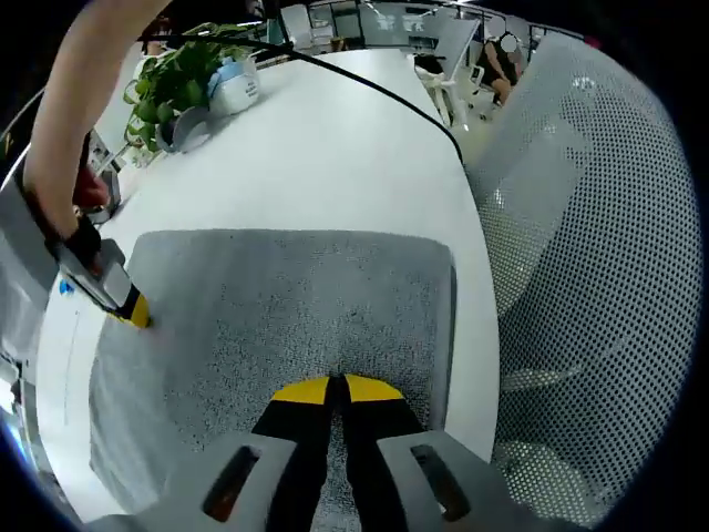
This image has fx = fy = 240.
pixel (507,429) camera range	9.0 centimeters
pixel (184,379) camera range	12.7 centimeters
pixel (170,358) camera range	13.7 centimeters
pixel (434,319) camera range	12.7 centimeters
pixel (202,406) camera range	11.6 centimeters
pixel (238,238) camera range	18.3 centimeters
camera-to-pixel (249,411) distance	11.3 centimeters
